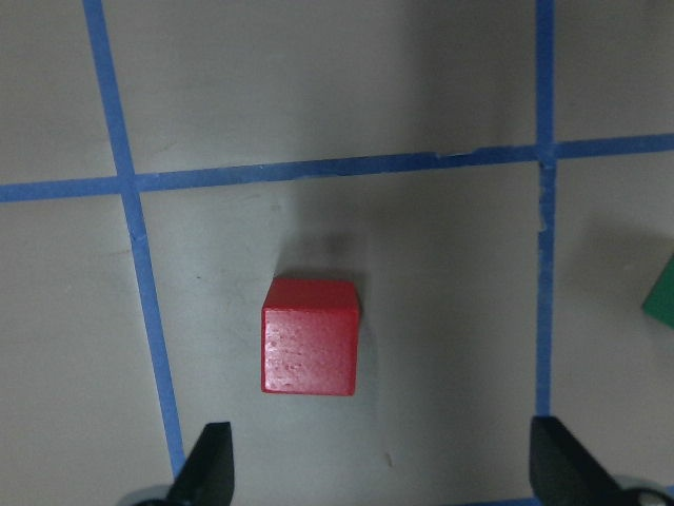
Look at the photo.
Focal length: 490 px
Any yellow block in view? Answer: nope
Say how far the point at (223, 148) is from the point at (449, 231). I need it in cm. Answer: around 13.3 centimetres
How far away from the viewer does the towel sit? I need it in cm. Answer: towel not found
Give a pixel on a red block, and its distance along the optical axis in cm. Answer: (311, 350), 24.2 centimetres
